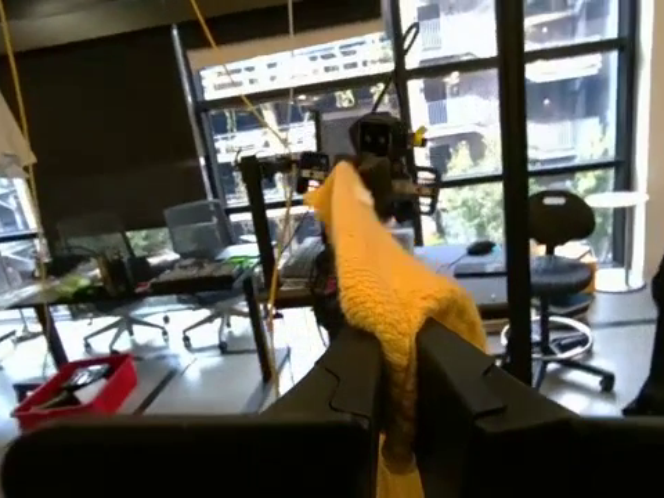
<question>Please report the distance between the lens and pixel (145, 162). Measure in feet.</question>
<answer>9.9</answer>
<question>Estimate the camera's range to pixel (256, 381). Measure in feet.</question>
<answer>7.9</answer>
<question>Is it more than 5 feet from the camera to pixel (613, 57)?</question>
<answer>yes</answer>
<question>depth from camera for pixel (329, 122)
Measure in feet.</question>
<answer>3.6</answer>
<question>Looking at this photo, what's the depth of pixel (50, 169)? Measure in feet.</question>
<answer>9.9</answer>
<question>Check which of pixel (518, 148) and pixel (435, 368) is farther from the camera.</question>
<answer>pixel (518, 148)</answer>
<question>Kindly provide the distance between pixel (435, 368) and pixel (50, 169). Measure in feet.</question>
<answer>11.6</answer>
